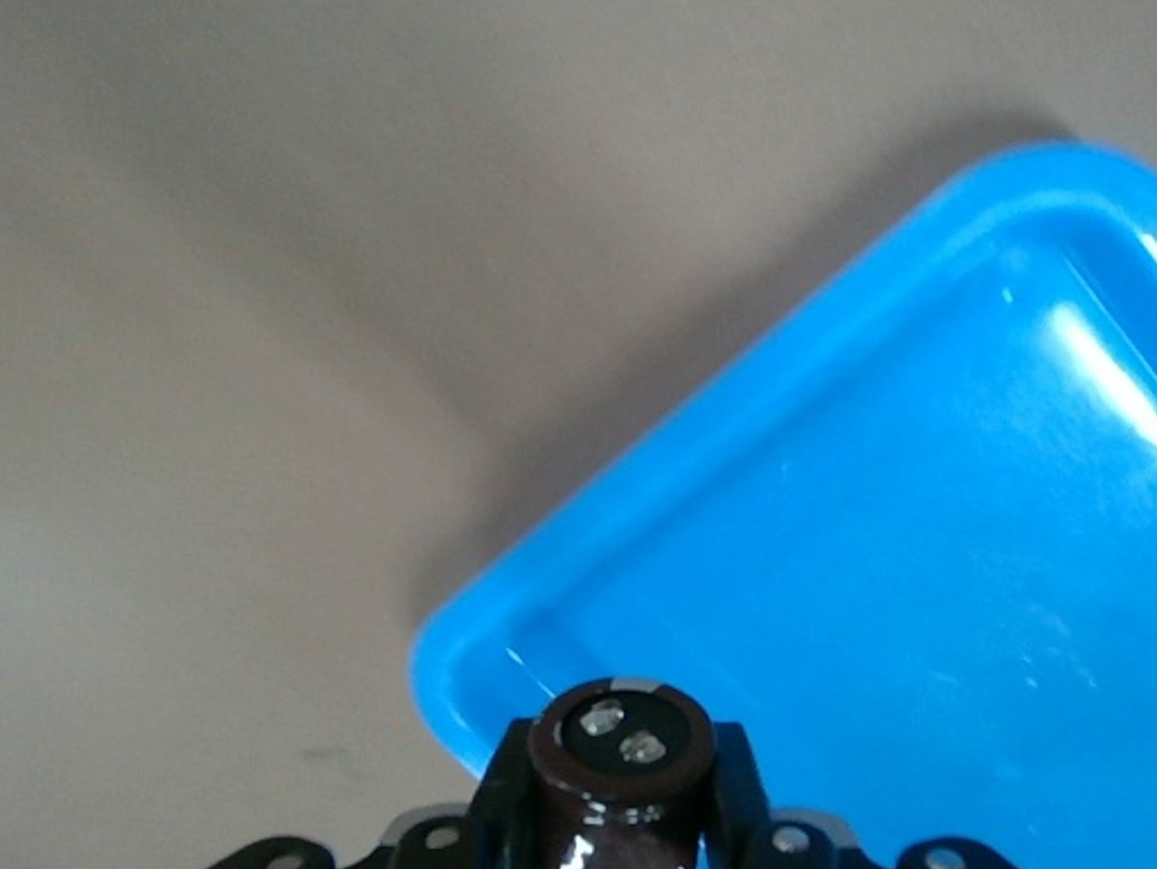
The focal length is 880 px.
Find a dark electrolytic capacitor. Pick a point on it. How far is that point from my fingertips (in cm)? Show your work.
Where the fingertips would meet: pixel (627, 801), depth ≈ 16.4 cm
Dark electrolytic capacitor: pixel (622, 748), depth ≈ 13.5 cm
Forward = object depth − fingertip depth = 13.5 − 16.4 = -2.9 cm
Right of the fingertips ≈ 0.1 cm
Down from the fingertips ≈ -1.9 cm
Straight-line distance = √(forward² + right² + down²) = √((-2.9)² + 0.1² + (-1.9)²) = 3.5 cm
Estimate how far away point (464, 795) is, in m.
0.336
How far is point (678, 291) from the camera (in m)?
0.251
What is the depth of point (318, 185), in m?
0.257
